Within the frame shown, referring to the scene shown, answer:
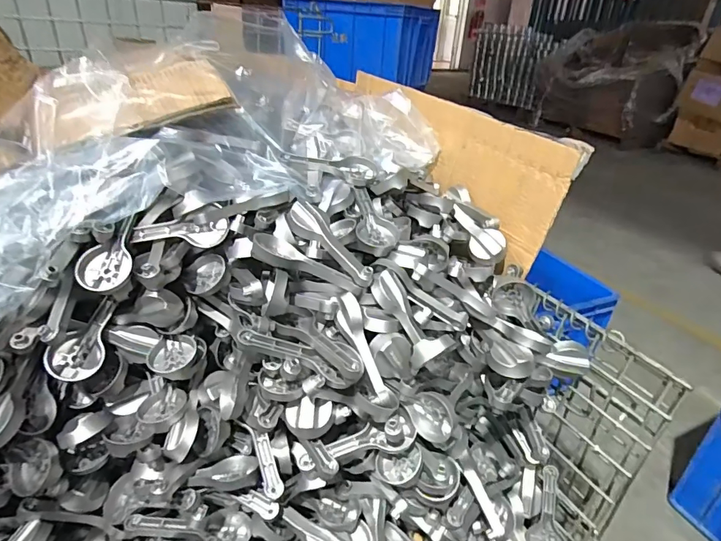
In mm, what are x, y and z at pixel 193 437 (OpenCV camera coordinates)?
(-196, 195, 527)

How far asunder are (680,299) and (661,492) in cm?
79.1

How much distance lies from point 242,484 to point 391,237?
14.04 inches

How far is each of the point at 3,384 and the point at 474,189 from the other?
707mm

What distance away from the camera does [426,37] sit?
1776 millimetres

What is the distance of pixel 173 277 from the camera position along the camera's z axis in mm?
538

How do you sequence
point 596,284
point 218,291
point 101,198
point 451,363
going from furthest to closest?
point 596,284
point 451,363
point 218,291
point 101,198

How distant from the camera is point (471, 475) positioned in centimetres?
58.9

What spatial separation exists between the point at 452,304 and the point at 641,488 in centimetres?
70.7

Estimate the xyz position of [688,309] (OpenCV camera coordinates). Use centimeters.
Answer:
(106.6, 12.7, 146.0)

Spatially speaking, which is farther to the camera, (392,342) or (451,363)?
(451,363)

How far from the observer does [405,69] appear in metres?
1.67

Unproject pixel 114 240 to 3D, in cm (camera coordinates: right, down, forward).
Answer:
(-28.9, -3.5, 53.0)

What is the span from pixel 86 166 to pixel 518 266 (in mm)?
586

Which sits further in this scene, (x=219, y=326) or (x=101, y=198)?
(x=219, y=326)

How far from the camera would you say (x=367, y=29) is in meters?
1.61

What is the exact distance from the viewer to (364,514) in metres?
0.57

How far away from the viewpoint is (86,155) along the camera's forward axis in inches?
21.18

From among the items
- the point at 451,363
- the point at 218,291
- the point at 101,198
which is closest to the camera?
the point at 101,198

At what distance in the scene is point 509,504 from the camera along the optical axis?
66.1cm

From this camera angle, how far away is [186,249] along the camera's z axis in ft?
1.85

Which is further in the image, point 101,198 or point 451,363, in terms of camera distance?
point 451,363

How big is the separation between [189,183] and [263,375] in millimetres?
251
